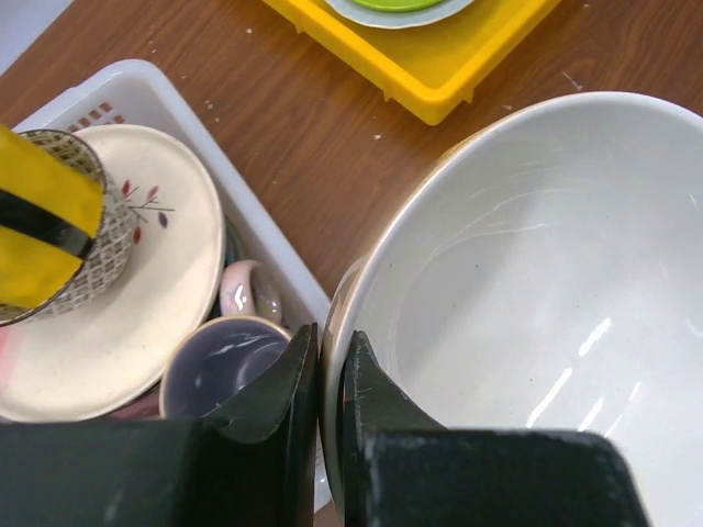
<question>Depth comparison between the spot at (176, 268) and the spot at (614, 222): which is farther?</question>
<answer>the spot at (176, 268)</answer>
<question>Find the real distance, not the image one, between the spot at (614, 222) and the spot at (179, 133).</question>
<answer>29.5 cm</answer>
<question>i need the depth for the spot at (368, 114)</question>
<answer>40.5 cm</answer>
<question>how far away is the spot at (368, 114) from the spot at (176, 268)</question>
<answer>23.2 cm</answer>
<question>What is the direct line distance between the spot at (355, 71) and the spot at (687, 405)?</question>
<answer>37.5 cm</answer>
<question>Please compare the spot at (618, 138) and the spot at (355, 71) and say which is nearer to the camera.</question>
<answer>the spot at (618, 138)</answer>
